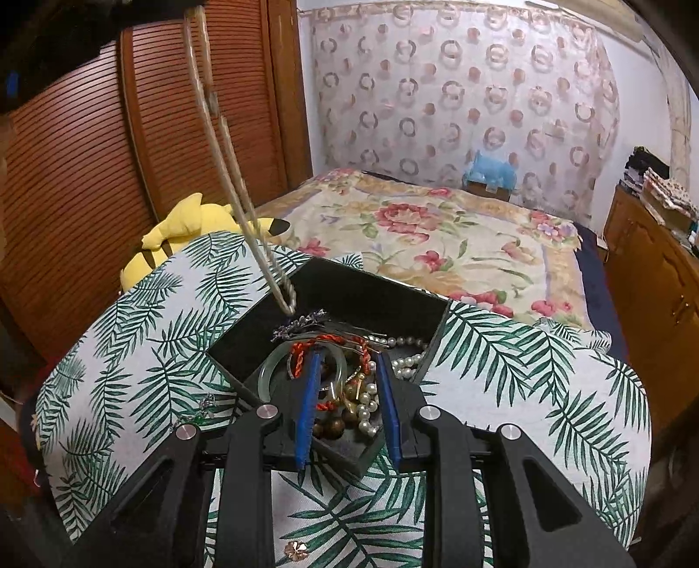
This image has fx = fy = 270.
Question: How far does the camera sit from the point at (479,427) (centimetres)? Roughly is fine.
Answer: 16

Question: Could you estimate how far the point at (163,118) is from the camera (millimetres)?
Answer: 625

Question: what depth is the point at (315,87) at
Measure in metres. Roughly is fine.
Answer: 1.73

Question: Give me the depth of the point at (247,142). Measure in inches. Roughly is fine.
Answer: 40

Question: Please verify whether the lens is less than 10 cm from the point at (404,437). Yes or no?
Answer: yes

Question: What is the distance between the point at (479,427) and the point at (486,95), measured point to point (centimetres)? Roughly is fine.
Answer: 196

